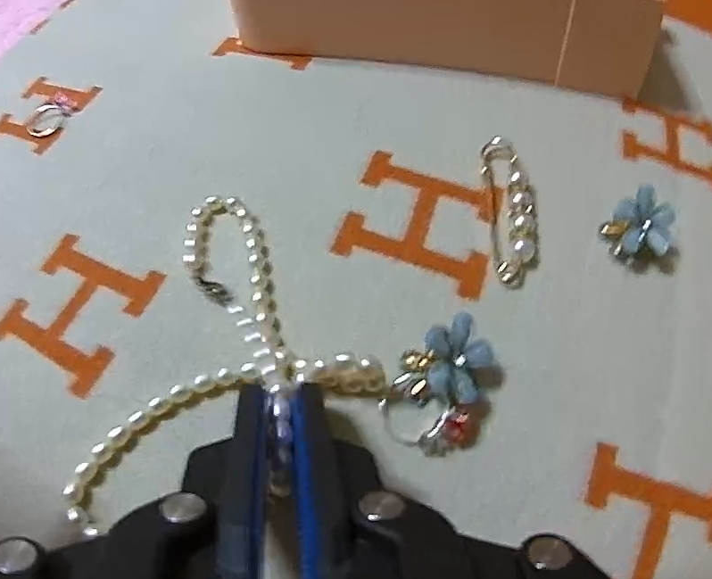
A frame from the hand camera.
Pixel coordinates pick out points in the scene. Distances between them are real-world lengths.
How far apart, point to point, are the point at (537, 195) and the point at (153, 101)?
It's about 15.4 centimeters.
Find the difference in distance from the camera, the point at (109, 79) versus the point at (537, 195).
Something like 4.7 centimeters.
From where this photo was taken, how far away is the point at (243, 252)?
The point at (243, 252) sits about 16.1 centimeters away.
Identify whichever of the point at (381, 332) and the point at (360, 41) lies farther from the camera.
That would be the point at (360, 41).
How much further away from here is the point at (153, 101) than the point at (346, 399)?
Just about 6.8 centimeters.
If you measured straight from the point at (381, 332) to the point at (109, 79) with a ruler, what would you get?
My estimate is 17.3 centimeters.
